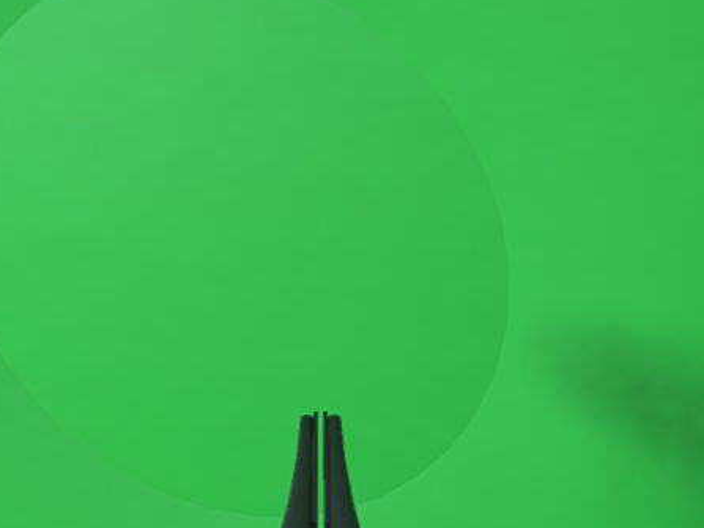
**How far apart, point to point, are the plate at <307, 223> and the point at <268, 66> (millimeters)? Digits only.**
38

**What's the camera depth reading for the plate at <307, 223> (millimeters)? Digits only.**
178

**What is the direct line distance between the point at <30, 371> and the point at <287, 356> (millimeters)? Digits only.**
84

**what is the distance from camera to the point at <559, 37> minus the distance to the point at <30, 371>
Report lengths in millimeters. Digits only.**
-80

